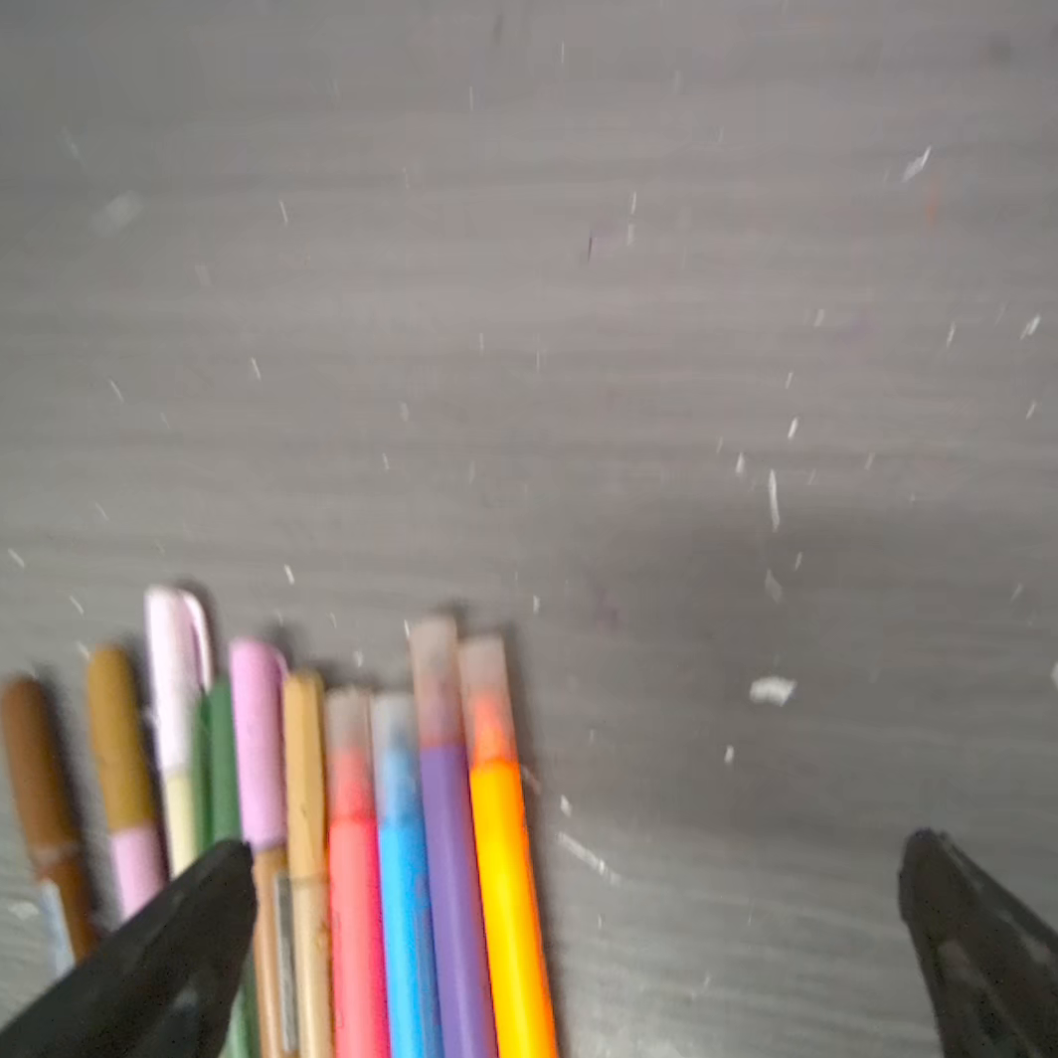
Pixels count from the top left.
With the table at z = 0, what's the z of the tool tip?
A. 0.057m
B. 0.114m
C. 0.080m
B. 0.114m
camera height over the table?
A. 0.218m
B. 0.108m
A. 0.218m
